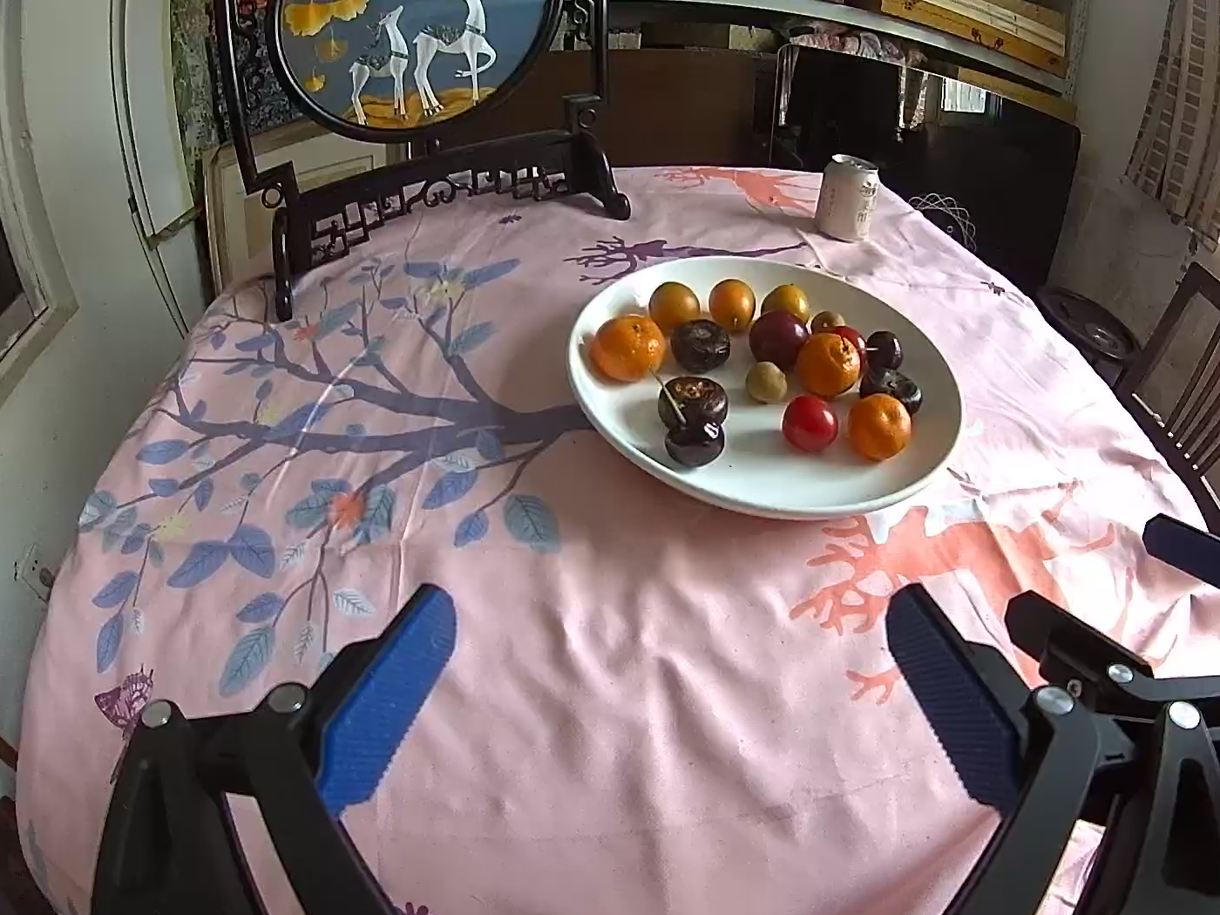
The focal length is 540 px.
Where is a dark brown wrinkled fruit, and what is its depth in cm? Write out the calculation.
Pixel: (700, 398)
Opposite edges: (658, 404), (727, 398)
Size in the image = √((727 − 658)² + (404 − 398)²) = 69 px
True size ≈ 3.8 cm
Distance from the camera = focal length × true size ÷ size in the image = 540 × 3.8 ÷ 69 = 29.7 cm
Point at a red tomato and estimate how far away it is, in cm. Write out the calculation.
Pixel: (810, 426)
Opposite edges: (790, 402), (827, 446)
Size in the image = √((827 − 790)² + (446 − 402)²) = 57 px
True size ≈ 3.3 cm
Distance from the camera = focal length × true size ÷ size in the image = 540 × 3.3 ÷ 57 = 31.3 cm
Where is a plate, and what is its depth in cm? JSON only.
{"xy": [762, 477], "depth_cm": 29.1}
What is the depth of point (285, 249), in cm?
39.7
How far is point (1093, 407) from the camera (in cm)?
35.4
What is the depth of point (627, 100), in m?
1.054
